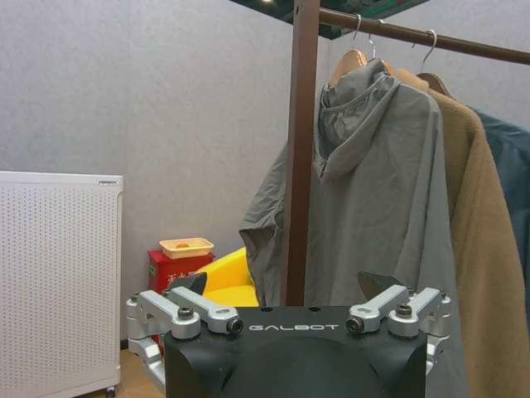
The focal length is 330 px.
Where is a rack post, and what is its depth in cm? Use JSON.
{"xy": [304, 36], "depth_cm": 58.1}
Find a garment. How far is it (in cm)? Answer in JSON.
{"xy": [379, 213], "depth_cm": 50.4}
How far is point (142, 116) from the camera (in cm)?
186.9
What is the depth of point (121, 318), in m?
1.767
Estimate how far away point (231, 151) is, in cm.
221.5
